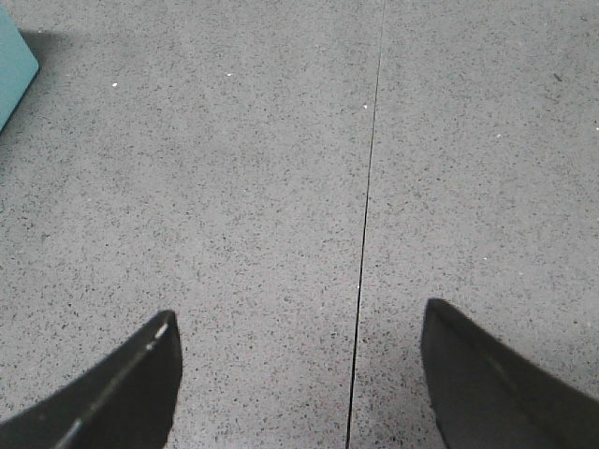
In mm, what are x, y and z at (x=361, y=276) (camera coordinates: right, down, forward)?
(52, 50, 370)

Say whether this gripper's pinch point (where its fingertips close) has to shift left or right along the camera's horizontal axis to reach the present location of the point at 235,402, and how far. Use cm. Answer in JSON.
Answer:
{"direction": "left", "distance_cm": 4.7}

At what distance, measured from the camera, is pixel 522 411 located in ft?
0.224

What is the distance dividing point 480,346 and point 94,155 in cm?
43.9

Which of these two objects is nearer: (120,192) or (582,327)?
(582,327)

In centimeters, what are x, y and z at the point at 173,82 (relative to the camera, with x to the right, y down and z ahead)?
(-13.0, -13.8, 48.9)

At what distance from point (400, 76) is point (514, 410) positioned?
1.420ft

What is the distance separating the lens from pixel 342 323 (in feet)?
1.157

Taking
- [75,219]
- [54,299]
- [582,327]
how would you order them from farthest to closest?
[75,219] > [54,299] > [582,327]

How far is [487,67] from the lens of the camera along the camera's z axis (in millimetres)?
457

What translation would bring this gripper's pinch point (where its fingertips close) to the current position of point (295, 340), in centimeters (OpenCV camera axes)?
(-0.4, 6.4, 23.3)

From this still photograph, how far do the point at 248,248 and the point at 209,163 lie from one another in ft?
0.324

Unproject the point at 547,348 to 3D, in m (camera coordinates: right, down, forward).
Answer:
(0.178, 0.096, 0.330)

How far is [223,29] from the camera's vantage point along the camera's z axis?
0.520 m

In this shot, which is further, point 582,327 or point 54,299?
point 54,299

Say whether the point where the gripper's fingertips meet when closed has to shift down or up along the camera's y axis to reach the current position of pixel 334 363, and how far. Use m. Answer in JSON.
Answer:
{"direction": "down", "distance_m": 0.078}

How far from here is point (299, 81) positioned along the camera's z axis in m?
0.473

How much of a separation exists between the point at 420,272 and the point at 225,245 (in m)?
0.163

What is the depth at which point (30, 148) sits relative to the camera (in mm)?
463

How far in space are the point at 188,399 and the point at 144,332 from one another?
26.6 cm

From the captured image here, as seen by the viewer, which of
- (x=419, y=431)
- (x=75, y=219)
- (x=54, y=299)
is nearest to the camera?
(x=419, y=431)

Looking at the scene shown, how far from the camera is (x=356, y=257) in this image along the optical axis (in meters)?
0.376

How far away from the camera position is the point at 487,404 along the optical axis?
0.081m

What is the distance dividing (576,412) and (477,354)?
0.065 ft

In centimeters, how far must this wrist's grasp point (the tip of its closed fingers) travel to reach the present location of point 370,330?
24.4

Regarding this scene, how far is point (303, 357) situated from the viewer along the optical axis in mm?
343

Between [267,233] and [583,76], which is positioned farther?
[583,76]
